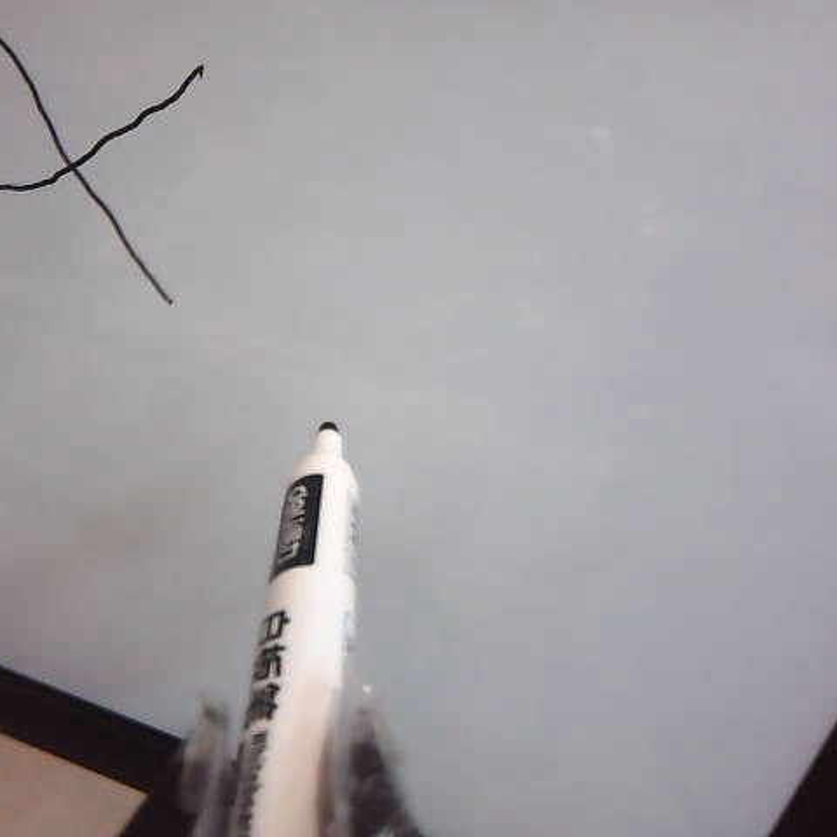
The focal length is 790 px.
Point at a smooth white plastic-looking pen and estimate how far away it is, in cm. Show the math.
Location: (304, 640)
Opposite edges: (259, 626), (351, 641)
Span in pixels = √((351 - 259)² + (641 - 626)²) = 93 px
True span ≈ 1.4 cm
Distance = focal length · true span / span in pixels = 790 · 1.4 / 93 = 11.9 cm
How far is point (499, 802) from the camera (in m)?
0.374
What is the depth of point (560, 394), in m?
0.311
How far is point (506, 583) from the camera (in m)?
0.340
